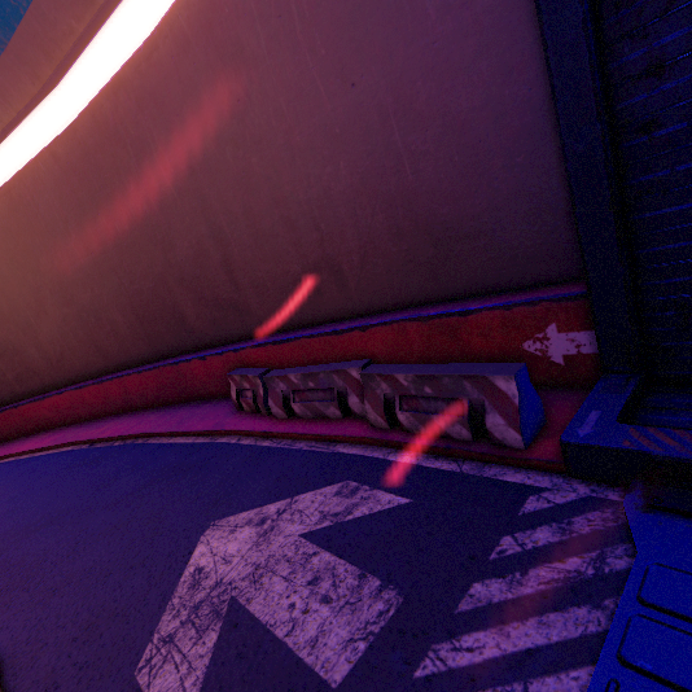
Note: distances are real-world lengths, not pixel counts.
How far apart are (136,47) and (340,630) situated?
11.3 m

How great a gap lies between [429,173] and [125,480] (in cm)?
814

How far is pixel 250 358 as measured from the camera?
9886mm

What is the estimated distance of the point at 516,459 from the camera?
456 cm

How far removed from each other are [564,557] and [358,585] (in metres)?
1.83

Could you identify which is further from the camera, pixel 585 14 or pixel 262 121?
pixel 262 121

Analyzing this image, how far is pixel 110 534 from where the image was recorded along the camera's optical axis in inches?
254

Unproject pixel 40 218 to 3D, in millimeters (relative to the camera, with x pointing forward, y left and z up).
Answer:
(12484, 9048, 3754)

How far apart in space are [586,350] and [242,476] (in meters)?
5.38

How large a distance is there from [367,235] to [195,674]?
253 inches

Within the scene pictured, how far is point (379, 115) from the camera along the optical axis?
20.9ft

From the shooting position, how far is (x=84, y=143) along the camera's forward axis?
10.6m

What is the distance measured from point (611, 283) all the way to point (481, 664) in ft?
12.8

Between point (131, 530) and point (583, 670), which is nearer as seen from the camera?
point (583, 670)

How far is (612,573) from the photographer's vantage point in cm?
309

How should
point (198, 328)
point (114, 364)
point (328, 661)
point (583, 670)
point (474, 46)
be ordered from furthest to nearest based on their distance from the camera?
1. point (114, 364)
2. point (198, 328)
3. point (474, 46)
4. point (328, 661)
5. point (583, 670)

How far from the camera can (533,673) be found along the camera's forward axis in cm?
264

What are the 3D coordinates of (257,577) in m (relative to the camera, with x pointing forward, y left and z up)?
(4.39, 0.97, -2.52)

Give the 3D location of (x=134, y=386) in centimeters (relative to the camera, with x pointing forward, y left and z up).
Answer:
(1288, 661, -130)

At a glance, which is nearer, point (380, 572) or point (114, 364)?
point (380, 572)

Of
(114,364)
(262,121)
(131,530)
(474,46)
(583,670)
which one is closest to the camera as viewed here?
(583,670)

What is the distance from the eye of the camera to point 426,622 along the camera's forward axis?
10.6ft

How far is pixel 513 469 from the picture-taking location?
4.59 m
